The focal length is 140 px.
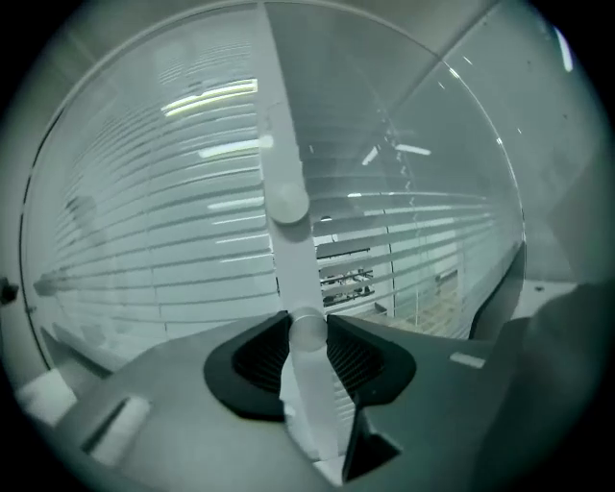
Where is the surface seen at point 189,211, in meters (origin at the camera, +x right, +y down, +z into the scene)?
(-0.115, -0.031, 0.118)

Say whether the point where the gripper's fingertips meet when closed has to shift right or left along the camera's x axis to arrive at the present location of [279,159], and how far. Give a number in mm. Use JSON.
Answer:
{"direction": "left", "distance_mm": 33}

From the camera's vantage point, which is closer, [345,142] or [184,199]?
[184,199]

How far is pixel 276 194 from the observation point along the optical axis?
0.11 metres

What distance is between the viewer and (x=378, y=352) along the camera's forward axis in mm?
52

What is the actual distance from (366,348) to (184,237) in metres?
0.17

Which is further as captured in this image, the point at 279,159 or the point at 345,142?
the point at 345,142

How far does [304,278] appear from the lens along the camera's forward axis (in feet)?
0.36

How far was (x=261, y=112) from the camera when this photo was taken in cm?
11.4

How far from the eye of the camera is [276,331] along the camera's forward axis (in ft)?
0.29

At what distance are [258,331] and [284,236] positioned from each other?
6.6 cm

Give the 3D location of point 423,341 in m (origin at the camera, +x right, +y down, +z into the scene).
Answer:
(0.050, 0.043, 0.046)

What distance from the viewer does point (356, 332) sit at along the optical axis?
7.0 centimetres

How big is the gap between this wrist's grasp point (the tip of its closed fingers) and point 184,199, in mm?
162

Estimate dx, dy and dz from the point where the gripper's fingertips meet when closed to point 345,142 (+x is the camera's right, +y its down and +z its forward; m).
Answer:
(0.049, -0.205, 0.078)

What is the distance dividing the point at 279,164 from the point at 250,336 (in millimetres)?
128

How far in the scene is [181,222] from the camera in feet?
0.38

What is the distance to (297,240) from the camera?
0.11 metres

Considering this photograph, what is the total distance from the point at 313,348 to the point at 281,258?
7.9 centimetres

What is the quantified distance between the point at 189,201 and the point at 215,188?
3.0 cm

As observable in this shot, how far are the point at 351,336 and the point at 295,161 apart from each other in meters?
0.14

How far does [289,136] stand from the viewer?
0.387 feet

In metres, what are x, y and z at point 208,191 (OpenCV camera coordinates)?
(-0.095, -0.050, 0.118)
